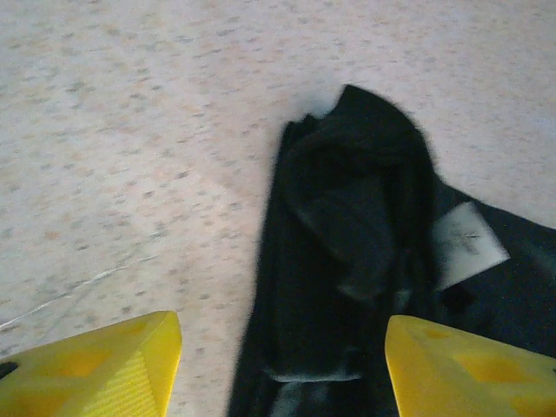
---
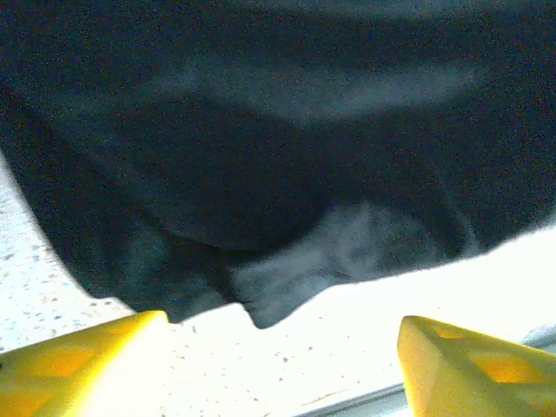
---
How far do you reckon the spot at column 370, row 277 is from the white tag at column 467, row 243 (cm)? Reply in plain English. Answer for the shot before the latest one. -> The Euclidean distance from the spot at column 370, row 277 to the white tag at column 467, row 243 measures 5.0 centimetres.
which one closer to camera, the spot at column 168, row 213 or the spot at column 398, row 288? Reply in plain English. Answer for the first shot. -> Of the spot at column 168, row 213 and the spot at column 398, row 288, the shallower in depth is the spot at column 398, row 288.
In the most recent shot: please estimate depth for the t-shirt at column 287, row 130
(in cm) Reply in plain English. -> The t-shirt at column 287, row 130 lies at roughly 17.5 centimetres from the camera.
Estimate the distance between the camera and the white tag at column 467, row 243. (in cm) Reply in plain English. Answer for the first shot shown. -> The photo places the white tag at column 467, row 243 at a depth of 15.2 centimetres.
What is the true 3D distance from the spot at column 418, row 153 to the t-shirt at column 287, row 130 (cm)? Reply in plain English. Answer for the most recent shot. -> The actual distance between the spot at column 418, row 153 and the t-shirt at column 287, row 130 is close to 7.1 centimetres.
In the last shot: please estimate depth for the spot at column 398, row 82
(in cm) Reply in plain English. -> The camera's distance to the spot at column 398, row 82 comes out to 17.9 centimetres.
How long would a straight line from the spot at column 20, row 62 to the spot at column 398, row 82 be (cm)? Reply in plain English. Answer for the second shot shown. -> Taking depth into account, the spot at column 20, row 62 and the spot at column 398, row 82 are 19.7 centimetres apart.
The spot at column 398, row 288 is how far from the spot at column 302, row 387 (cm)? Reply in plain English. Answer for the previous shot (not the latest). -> In the real scene, the spot at column 302, row 387 and the spot at column 398, row 288 are separated by 8.1 centimetres, point to point.
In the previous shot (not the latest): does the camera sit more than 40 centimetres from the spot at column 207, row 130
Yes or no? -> no
